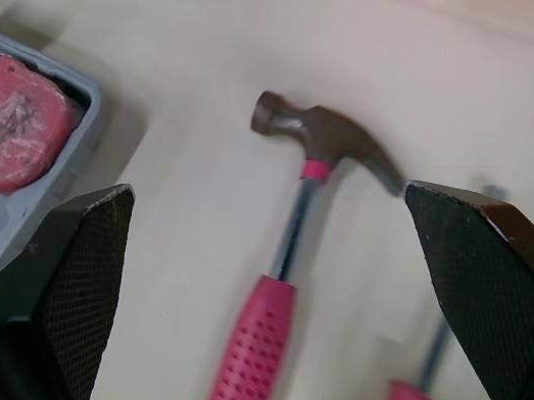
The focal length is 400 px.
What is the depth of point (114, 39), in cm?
20.4
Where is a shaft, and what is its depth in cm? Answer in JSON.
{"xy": [291, 239], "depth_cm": 16.1}
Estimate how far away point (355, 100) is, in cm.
18.4
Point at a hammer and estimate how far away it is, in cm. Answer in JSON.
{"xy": [328, 135], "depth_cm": 16.7}
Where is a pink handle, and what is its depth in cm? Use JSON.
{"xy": [248, 371], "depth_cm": 14.0}
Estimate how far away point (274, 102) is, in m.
0.174
